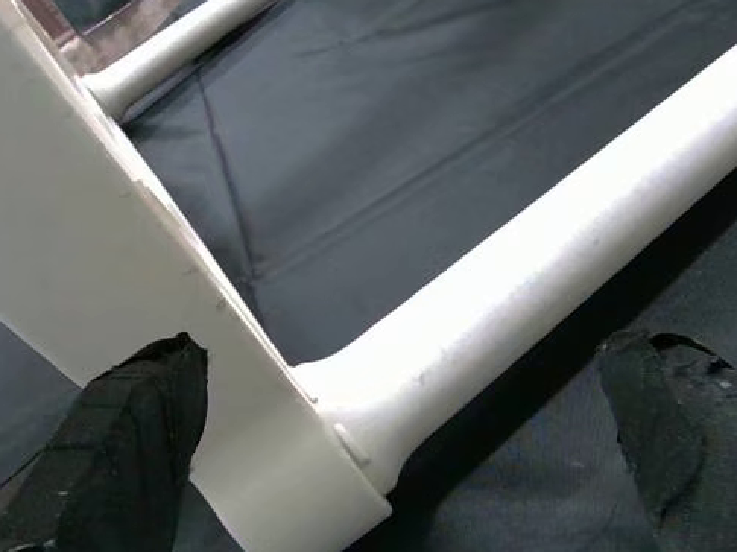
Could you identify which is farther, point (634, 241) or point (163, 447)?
point (634, 241)

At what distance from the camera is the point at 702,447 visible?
0.075 meters

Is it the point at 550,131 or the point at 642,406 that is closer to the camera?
the point at 642,406

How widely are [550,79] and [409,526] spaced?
0.237m

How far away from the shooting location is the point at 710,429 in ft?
0.242

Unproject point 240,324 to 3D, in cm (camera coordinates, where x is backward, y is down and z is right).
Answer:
(-13.3, 1.1, -2.8)

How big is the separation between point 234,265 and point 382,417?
206 mm

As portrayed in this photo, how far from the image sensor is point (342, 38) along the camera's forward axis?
0.489m

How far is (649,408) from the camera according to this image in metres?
0.088

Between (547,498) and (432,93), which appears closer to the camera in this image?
(547,498)

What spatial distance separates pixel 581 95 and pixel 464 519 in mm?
212

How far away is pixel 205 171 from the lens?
0.447 meters

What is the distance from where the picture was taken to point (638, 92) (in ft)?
0.927

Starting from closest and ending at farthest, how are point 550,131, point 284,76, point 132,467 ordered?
point 132,467 → point 550,131 → point 284,76

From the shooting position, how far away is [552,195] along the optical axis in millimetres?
182

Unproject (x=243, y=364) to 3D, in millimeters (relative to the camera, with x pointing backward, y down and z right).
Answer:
(-138, 20, -29)

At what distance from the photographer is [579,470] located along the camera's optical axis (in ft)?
0.585

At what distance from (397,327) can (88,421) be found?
106mm

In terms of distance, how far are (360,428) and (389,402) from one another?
10 millimetres

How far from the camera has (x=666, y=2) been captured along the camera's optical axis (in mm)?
319

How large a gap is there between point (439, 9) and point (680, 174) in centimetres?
30.8

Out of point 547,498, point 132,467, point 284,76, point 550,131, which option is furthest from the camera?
point 284,76

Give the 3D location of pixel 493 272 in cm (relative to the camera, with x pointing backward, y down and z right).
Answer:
(-16.9, -0.1, 3.4)
